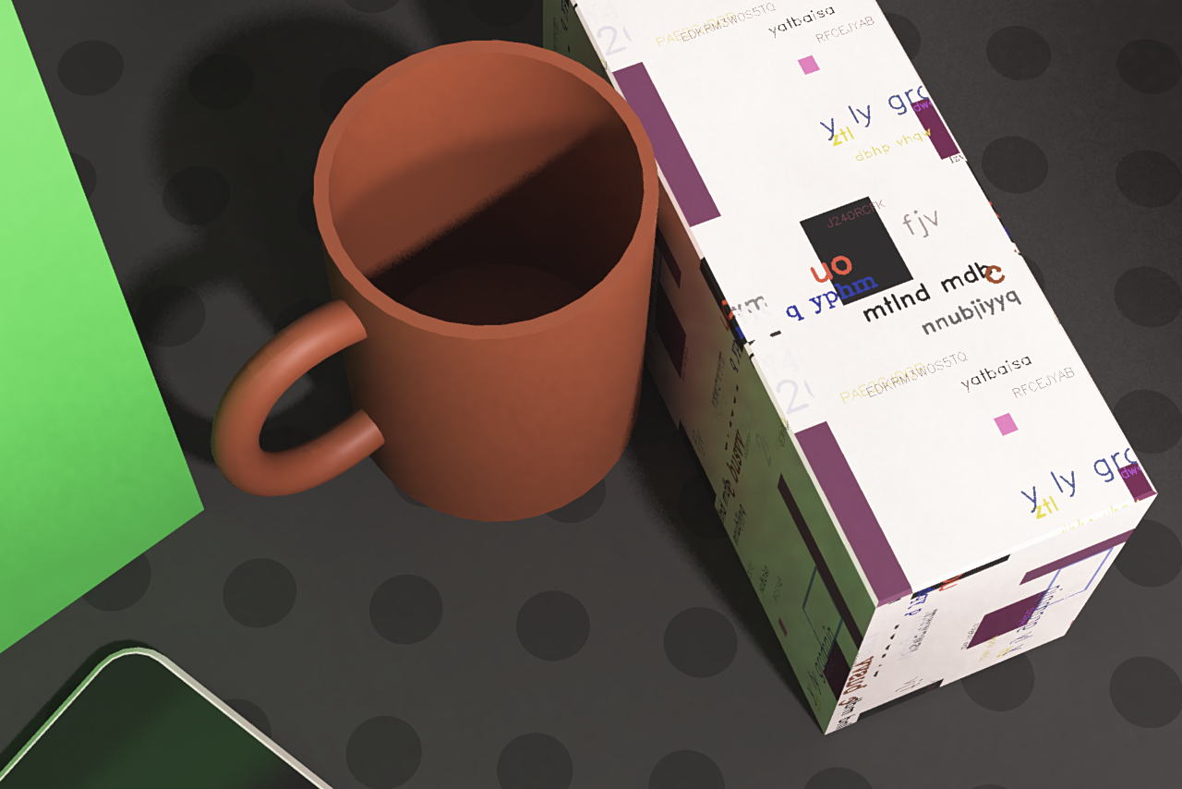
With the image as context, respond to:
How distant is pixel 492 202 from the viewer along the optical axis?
0.510 metres

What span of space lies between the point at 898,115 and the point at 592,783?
0.161 metres

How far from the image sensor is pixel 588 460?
0.500m

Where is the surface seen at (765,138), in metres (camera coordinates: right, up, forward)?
(0.036, 0.053, 0.457)

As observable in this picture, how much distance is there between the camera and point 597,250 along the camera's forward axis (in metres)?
0.509

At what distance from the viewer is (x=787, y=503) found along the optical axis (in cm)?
45.0

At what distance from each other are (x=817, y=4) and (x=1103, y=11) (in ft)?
0.449

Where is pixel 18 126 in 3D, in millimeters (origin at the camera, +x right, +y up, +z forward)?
(-92, 43, 353)

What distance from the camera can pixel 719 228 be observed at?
44.8cm

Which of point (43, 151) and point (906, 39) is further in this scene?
point (906, 39)

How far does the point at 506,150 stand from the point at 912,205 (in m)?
0.094

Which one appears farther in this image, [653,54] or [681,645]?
[681,645]

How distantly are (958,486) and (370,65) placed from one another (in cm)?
21.6

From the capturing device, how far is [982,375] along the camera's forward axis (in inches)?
17.12

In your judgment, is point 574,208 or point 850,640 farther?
point 574,208

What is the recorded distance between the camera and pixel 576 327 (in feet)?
1.421

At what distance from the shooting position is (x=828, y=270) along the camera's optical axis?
44.4cm
